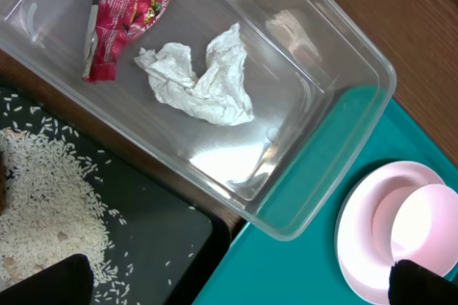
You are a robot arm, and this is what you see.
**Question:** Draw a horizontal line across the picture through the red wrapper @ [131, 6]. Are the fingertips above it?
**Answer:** No.

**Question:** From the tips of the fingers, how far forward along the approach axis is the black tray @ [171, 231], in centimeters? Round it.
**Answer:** About 19 centimeters.

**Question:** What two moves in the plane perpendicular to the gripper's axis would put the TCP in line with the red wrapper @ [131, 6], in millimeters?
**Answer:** 100 millimeters to the left, 75 millimeters up.

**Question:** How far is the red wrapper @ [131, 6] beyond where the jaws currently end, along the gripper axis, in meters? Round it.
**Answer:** About 0.24 meters.

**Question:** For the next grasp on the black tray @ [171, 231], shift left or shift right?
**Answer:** Left.

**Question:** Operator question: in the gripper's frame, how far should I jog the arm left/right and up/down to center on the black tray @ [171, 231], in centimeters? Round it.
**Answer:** 7 centimeters to the left, 14 centimeters down.

